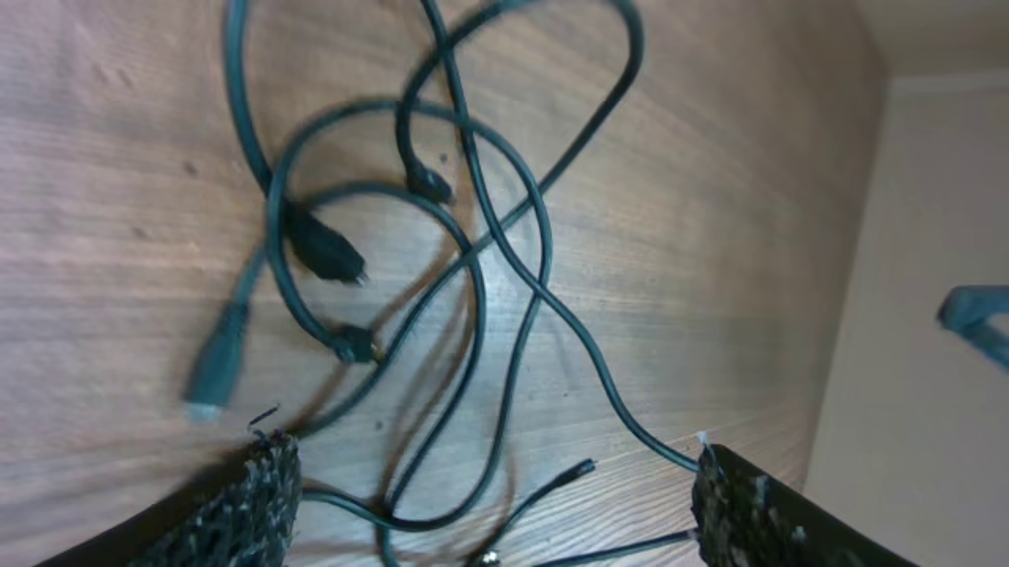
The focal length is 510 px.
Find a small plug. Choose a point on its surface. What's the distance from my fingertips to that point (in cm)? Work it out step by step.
Where the fingertips would meet: pixel (500, 465), depth ≈ 9.5 cm
Small plug: pixel (215, 370), depth ≈ 18.9 cm
Ahead = object depth − fingertip depth = 18.9 − 9.5 = 9.4 cm
Right of the fingertips ≈ -10.7 cm
Down from the fingertips ≈ -0.2 cm
Distance = √(ahead² + right² + down²) = √(9.4² + (-10.7)² + (-0.2)²) = 14.2 cm
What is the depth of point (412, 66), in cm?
22.9
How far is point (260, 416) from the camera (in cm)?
20.9
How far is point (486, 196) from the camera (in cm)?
26.7
